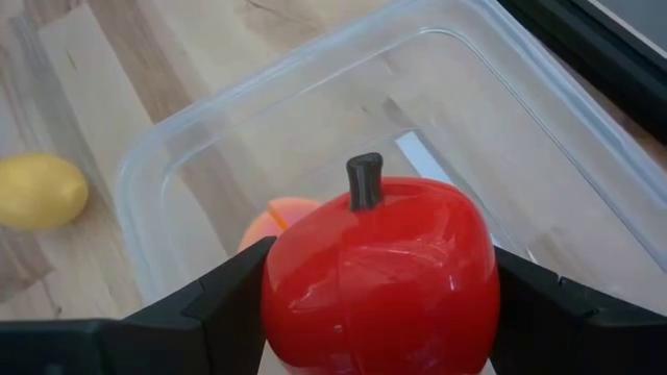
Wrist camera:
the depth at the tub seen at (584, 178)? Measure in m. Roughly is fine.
0.18 m.
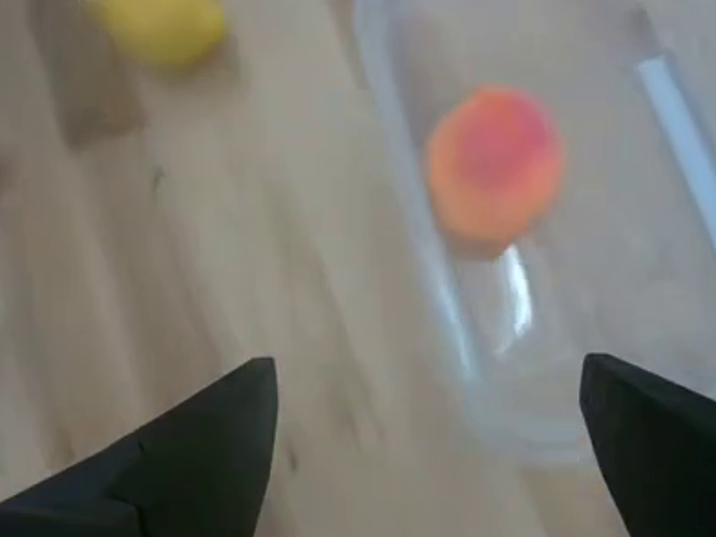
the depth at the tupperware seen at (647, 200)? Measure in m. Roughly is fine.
0.25 m.
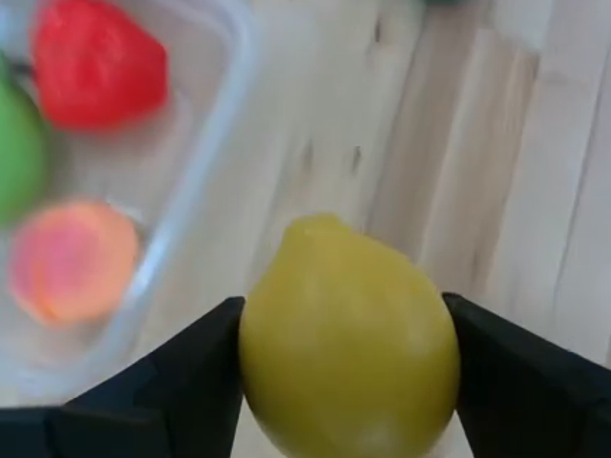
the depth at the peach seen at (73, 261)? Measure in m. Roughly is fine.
0.18 m.
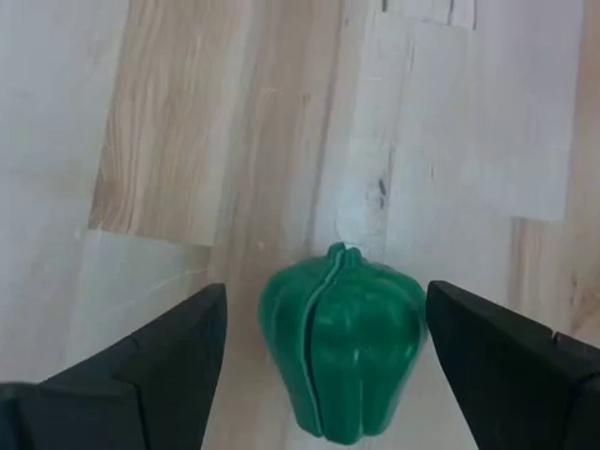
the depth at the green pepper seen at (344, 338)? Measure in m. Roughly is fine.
0.11 m.
